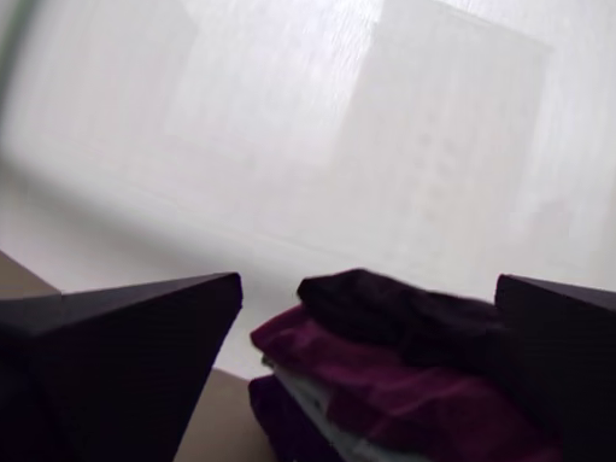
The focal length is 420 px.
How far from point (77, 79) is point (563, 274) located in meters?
0.95

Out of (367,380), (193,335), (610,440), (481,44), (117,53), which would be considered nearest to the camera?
(610,440)

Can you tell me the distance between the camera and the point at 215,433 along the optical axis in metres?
0.42

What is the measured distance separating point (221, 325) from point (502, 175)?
0.61m

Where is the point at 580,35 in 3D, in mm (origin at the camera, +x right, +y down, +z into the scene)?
(465, -332, 543)

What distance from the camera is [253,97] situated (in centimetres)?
62.6

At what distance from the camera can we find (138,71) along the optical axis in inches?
25.44

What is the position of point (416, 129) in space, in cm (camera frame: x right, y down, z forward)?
(16.4, -15.4, 60.3)

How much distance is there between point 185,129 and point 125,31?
0.760ft

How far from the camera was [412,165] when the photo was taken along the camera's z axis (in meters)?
0.61

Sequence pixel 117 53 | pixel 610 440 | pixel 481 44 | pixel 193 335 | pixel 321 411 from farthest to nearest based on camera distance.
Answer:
pixel 117 53 > pixel 481 44 > pixel 321 411 > pixel 193 335 > pixel 610 440

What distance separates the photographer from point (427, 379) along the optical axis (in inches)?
10.84

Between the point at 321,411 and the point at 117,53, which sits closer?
the point at 321,411

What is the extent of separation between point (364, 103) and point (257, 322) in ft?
1.28

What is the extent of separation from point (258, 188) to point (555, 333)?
1.944 feet

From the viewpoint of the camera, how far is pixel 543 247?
60.4cm

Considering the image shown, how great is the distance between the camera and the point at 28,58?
674 millimetres

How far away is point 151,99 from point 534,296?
27.29 inches

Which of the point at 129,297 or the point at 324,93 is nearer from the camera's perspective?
the point at 129,297

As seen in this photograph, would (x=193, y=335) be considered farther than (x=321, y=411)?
No

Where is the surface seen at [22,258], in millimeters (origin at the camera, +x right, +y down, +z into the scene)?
(-607, 78, 723)

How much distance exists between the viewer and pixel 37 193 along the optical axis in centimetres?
70.2

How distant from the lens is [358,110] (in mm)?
609
